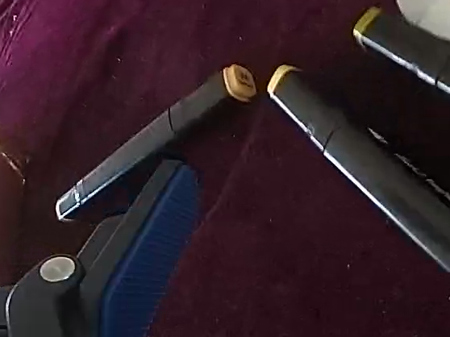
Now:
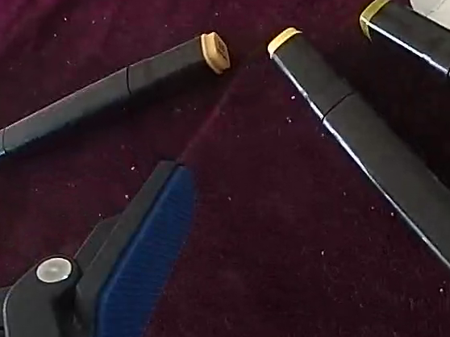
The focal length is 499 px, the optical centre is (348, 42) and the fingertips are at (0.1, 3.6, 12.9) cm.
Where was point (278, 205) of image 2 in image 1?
[308, 221]
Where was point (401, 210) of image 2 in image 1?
[400, 223]
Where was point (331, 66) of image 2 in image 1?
[323, 99]
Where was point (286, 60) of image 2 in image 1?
[284, 98]
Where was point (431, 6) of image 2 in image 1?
[420, 10]
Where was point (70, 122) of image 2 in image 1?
[135, 164]
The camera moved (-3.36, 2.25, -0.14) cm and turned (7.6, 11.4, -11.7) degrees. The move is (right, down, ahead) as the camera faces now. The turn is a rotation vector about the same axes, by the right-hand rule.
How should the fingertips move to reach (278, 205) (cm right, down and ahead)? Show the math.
In image 1: (308, 221)
Lens distortion: small
With the camera's turn undone = (308, 221) rotated by (-7.6, -11.4, 11.7) degrees = (153, 286)
Parallax in x = 153 - 278 = -125 px
Pixels from centre = 153 - 348 = -195 px
Depth = (focal length · move right - pixels from centre · move ahead) / parallax = (499 · (-3.36) - (-195) · (-0.14)) / (-125) = (-1676.64 - 27.3) / (-125) = -1703.94 / (-125) = 13.6 cm
Right of the camera ≈ -2.0 cm
Down from the camera ≈ 4.7 cm
From the fingertips = (right, down, depth) - fingertips = (-2.0, 4.7, 13.6) - (0.1, 3.6, 12.9) = (-2.1, 1.1, 0.7) cm
Between the fingers? maybe
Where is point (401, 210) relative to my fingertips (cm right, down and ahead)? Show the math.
In image 1: (400, 223)
Lens distortion: noticeable, but triangulation still works here
With the camera's turn undone = (400, 223) rotated by (-7.6, -11.4, 11.7) degrees = (254, 300)
Parallax in x = 254 - 401 = -147 px
Pixels from centre = 254 - 348 = -94 px
Depth = (focal length · move right - pixels from centre · move ahead) / parallax = (499 · (-3.36) - (-94) · (-0.14)) / (-147) = (-1676.64 - 13.16) / (-147) = -1689.8 / (-147) = 11.5 cm
Right of the camera ≈ 1.3 cm
Down from the camera ≈ 4.0 cm
From the fingertips = (right, down, depth) - fingertips = (1.3, 4.0, 11.5) - (0.1, 3.6, 12.9) = (1.2, 0.4, -1.4) cm
Between the fingers? yes
